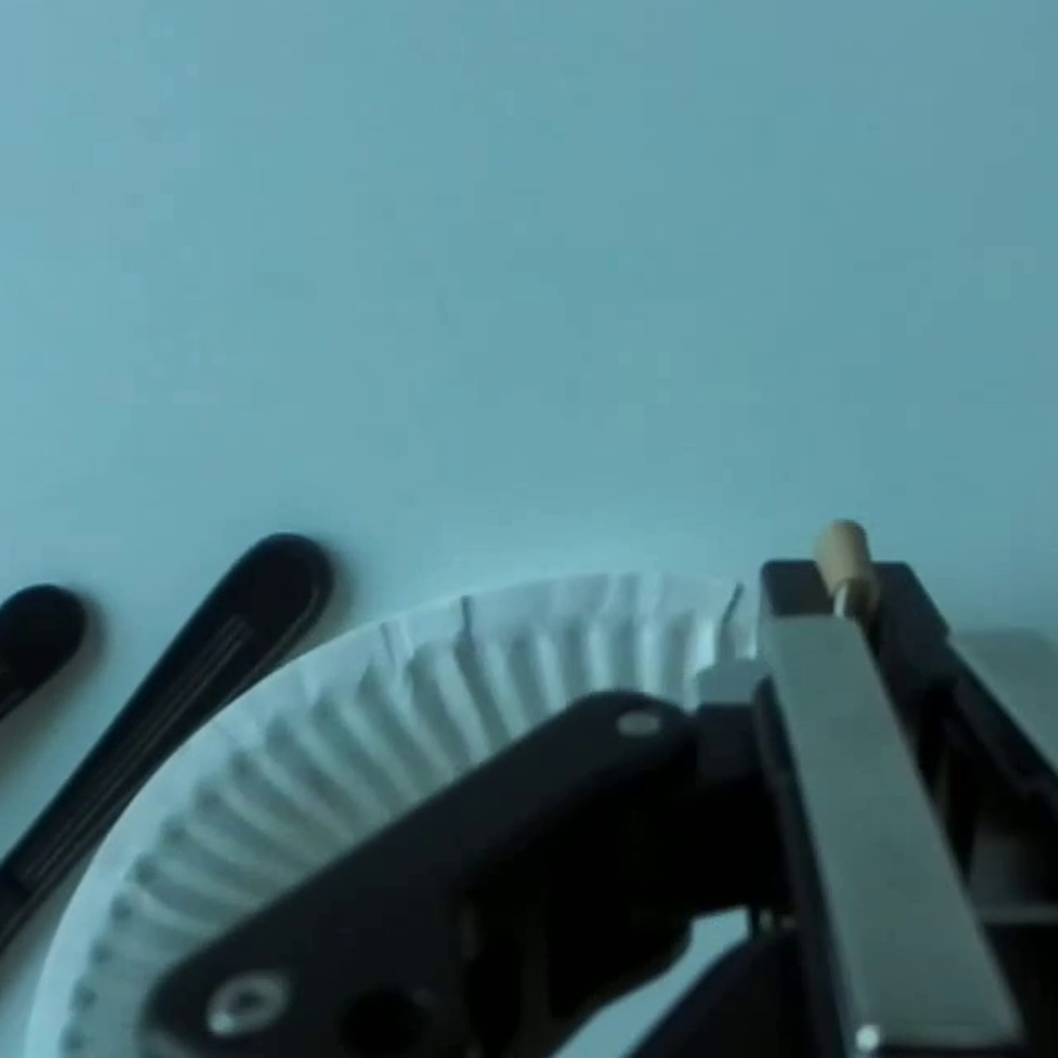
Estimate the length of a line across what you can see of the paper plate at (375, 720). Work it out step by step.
Actual span ≈ 12.9 cm
Edge pixels: (44, 966), (660, 576)
Span in the image = sqrt((660 - 44)^2 + (966 - 576)^2) = 729 px
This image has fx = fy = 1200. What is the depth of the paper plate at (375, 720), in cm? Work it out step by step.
Depth = focal length * actual span / span in the image = 1200 * 12.9 / 729 = 21.2 cm
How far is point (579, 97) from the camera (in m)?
0.211
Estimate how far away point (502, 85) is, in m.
0.212
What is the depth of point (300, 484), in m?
0.224
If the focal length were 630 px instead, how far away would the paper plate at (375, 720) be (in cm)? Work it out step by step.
Depth = focal length * actual span / span in the image = 630 * 12.9 / 729 = 11.1 cm
